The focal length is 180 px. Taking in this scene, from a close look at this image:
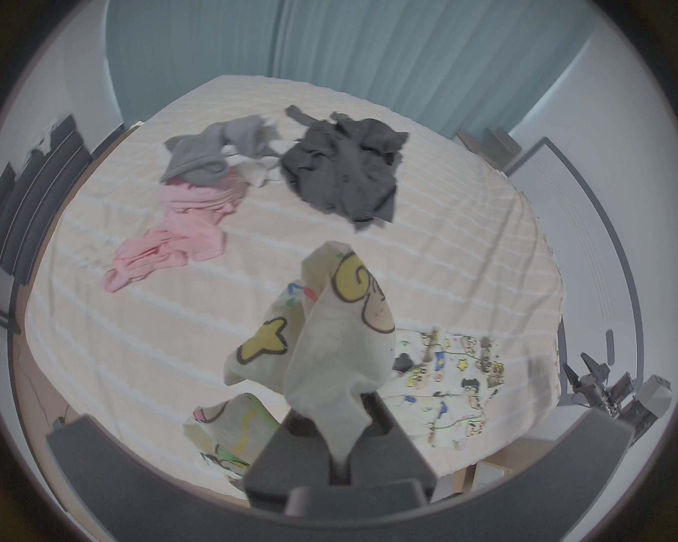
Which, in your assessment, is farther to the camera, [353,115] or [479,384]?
[353,115]

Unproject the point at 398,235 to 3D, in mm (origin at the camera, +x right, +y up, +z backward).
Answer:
(132, 78, -392)

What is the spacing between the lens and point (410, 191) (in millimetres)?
481

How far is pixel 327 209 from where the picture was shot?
1.168ft

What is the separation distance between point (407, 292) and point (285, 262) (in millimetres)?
233

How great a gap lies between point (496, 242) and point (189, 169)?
83.7 centimetres

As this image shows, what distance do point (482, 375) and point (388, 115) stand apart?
109.2 cm

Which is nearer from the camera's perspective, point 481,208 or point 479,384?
point 479,384

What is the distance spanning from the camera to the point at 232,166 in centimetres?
26.5

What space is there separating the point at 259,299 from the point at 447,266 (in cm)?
40.9

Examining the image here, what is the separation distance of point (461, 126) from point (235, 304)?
1.794 meters

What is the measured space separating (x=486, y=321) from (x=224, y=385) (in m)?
0.559

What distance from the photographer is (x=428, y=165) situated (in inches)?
23.29

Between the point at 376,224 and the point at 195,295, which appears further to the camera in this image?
the point at 376,224

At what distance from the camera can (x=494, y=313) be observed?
388 millimetres

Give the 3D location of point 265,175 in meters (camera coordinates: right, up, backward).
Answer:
(-0.155, 0.201, -0.341)

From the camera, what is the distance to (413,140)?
66.5 centimetres

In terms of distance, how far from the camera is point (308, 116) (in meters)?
0.489

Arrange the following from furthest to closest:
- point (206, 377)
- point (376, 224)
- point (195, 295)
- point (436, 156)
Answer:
1. point (436, 156)
2. point (376, 224)
3. point (195, 295)
4. point (206, 377)

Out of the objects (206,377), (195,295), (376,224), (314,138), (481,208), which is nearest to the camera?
(206,377)

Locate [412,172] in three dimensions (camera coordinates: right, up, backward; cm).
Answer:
(24.5, 32.8, -53.4)

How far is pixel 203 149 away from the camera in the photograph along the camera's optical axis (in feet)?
0.713

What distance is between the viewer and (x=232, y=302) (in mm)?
253
